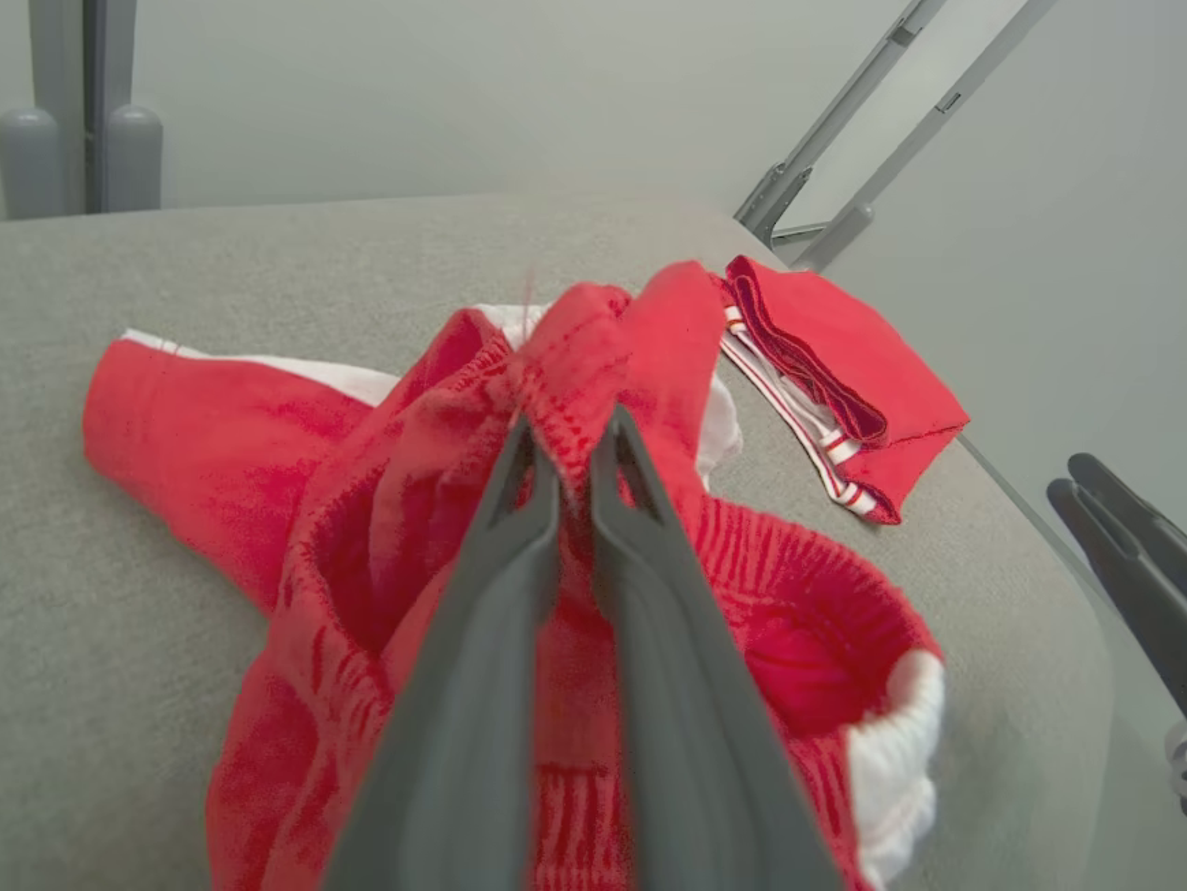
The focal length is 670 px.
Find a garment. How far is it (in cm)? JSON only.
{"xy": [868, 407], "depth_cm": 37.9}
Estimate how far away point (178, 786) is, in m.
0.167
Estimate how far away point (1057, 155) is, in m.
0.939
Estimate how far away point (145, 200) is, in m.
0.572
